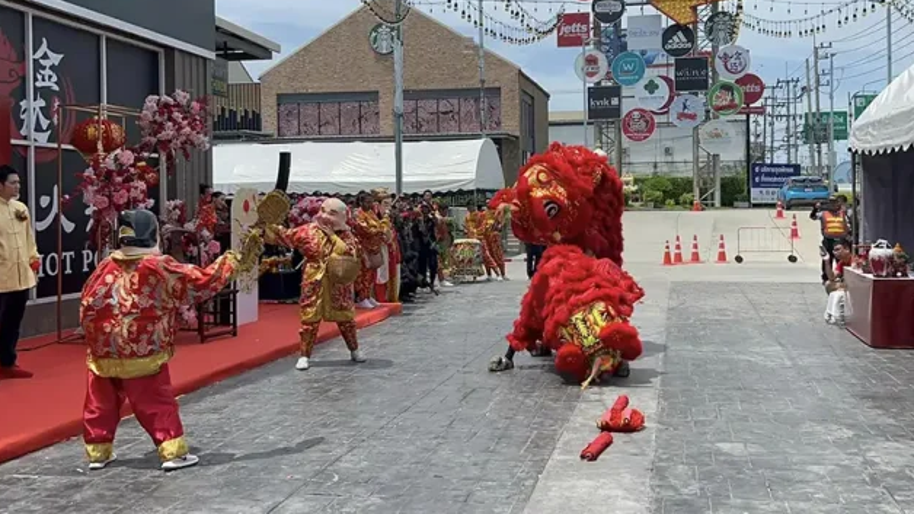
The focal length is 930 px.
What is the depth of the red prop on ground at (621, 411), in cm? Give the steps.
Edge pixels: (597, 422), (645, 422)
True size: about 31.4 cm
Apparent size = 645 - 597 = 48 px
Distance = focal length * true size / apparent size = 930 * 31.4 / 48 = 608.4 cm
